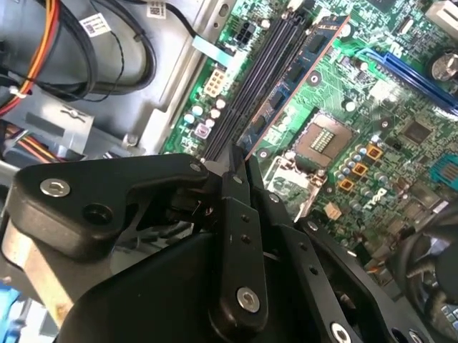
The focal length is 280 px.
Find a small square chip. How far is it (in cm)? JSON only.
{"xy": [417, 132], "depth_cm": 24.0}
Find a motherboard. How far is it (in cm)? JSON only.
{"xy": [336, 91], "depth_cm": 22.7}
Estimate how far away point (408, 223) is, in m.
0.28
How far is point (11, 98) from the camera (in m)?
0.18
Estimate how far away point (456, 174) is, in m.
0.24
